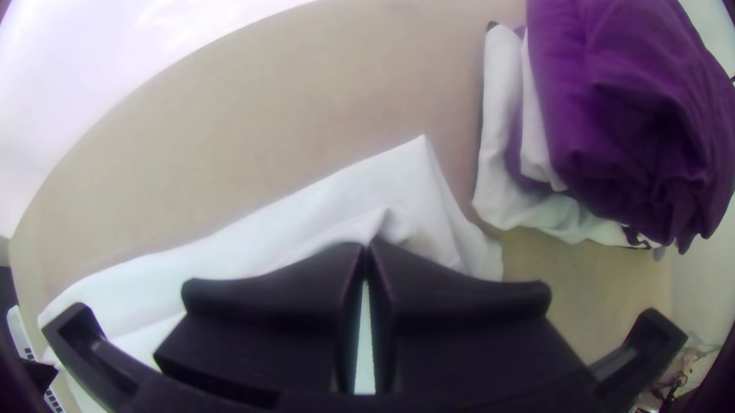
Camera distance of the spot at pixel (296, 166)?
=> 7.1 inches
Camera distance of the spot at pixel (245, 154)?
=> 7.0 inches
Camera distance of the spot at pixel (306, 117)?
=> 7.4 inches
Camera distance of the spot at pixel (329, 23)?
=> 8.3 inches
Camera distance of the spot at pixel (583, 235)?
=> 6.4 inches
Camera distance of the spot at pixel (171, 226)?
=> 6.3 inches
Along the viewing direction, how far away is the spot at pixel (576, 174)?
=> 3.5 inches
